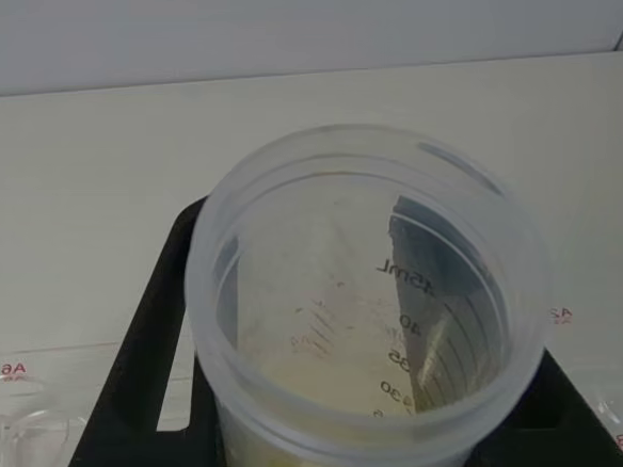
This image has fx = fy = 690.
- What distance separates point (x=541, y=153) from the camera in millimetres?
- 335 mm.
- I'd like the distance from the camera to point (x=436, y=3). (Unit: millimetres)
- It's roughly 338 mm from the lens.
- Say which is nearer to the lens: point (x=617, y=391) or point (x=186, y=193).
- Looks like point (x=617, y=391).
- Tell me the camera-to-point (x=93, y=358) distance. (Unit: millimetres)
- Somewhere near 253 mm.
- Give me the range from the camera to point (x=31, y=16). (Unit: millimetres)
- Roughly 301 mm from the viewpoint.
